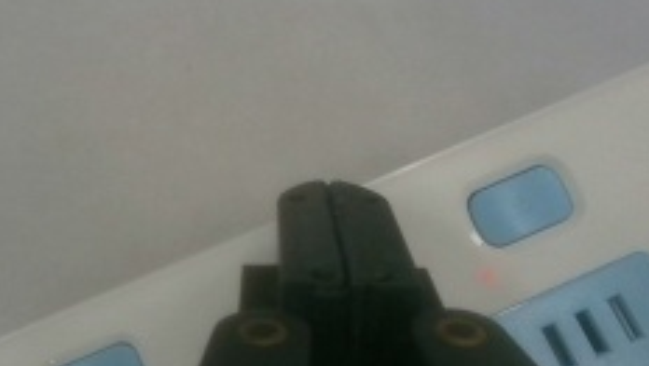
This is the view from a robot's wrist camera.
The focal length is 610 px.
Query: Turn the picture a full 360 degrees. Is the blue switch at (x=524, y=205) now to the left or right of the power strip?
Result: left
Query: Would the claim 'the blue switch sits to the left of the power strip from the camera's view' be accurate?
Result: yes
